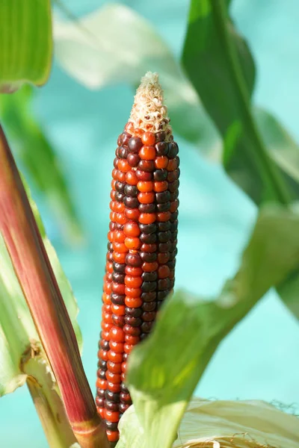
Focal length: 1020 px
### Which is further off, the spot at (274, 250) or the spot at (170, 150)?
the spot at (170, 150)

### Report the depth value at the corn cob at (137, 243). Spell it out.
forty-nine centimetres

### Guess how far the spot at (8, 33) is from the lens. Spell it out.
forty-six centimetres

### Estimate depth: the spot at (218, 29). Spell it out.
fifty-three centimetres

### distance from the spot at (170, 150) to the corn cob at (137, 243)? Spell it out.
five centimetres

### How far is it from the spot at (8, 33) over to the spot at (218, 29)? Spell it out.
twelve centimetres

